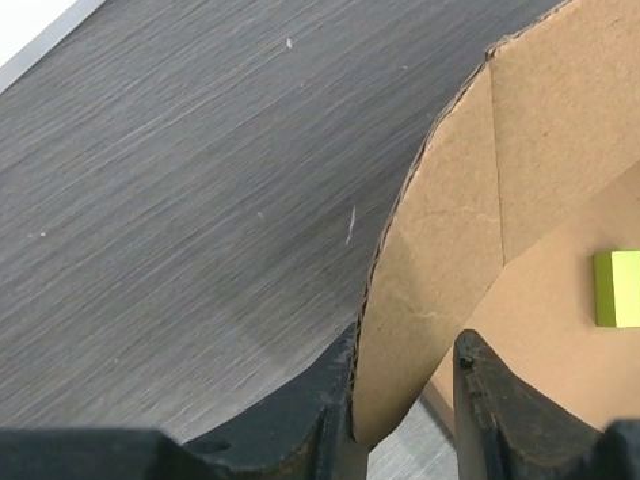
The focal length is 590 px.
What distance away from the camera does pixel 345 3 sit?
1.292ft

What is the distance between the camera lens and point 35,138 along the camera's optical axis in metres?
0.37

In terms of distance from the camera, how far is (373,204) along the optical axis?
377 millimetres

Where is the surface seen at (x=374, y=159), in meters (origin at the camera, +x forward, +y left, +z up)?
(0.381, -0.037, 0.052)

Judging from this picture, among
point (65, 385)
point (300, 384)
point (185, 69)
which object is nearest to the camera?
point (300, 384)

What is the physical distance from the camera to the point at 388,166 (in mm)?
381

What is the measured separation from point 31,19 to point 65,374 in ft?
0.65

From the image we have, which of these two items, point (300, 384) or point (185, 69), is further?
point (185, 69)

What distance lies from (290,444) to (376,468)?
30.7 centimetres

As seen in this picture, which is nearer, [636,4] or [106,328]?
[636,4]

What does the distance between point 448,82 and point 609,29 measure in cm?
29.5

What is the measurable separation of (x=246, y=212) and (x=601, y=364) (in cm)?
25.6

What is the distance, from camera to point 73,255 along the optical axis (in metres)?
0.36

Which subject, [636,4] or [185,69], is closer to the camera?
[636,4]

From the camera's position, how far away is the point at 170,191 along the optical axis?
0.37 metres

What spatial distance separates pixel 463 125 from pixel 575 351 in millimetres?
324

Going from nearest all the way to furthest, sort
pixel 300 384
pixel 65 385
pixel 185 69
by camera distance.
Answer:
pixel 300 384 < pixel 65 385 < pixel 185 69

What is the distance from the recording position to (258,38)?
1.268ft

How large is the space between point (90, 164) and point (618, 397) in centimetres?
36.8

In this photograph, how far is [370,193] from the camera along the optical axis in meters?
0.38

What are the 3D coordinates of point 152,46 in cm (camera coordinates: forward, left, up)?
(38.1, 9.9, 11.7)

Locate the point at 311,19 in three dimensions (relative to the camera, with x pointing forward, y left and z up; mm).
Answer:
(391, 4, 142)

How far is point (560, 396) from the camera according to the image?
0.37m
